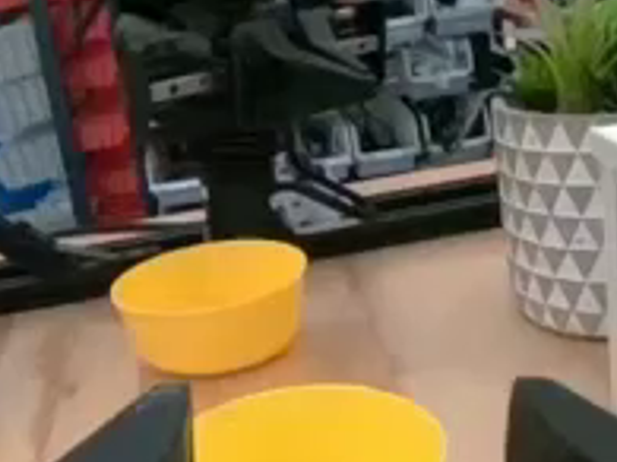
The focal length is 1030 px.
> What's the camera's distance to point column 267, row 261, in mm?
It's 629 mm away.
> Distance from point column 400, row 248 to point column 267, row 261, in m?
0.147 m
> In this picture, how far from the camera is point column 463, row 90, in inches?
Approximately 92.7 in.
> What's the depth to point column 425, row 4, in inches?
90.5 in, roughly.
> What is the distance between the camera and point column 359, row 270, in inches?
Looks like 28.1 in.
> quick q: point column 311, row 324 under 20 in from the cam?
nope
